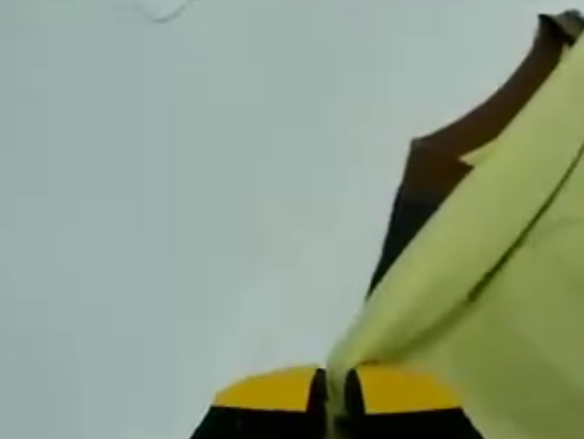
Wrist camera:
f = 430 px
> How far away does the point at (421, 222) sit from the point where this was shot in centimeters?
That's 15.7 centimeters.
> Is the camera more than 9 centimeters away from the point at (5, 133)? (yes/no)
yes
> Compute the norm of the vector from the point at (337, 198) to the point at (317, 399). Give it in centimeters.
I get 9.4 centimeters.
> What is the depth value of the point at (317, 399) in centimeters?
Looks like 9.4 centimeters.
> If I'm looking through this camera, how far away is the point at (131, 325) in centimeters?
Depth: 16.2 centimeters.
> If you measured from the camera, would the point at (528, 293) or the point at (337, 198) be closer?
The point at (528, 293) sits closer.
